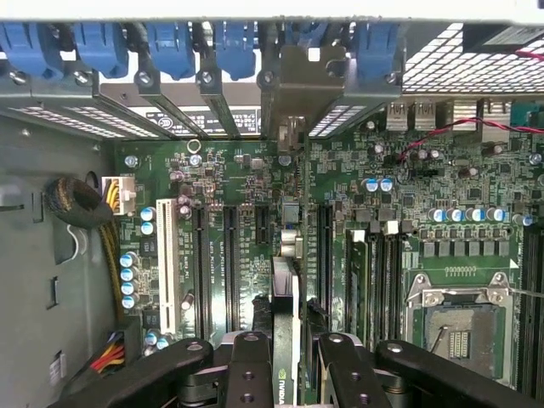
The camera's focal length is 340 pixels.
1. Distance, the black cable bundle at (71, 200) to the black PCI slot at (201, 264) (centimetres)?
Approx. 9.0 cm.
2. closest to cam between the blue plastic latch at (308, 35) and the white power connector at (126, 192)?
The blue plastic latch.
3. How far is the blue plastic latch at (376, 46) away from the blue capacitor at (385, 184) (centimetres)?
Approx. 12.9 cm.
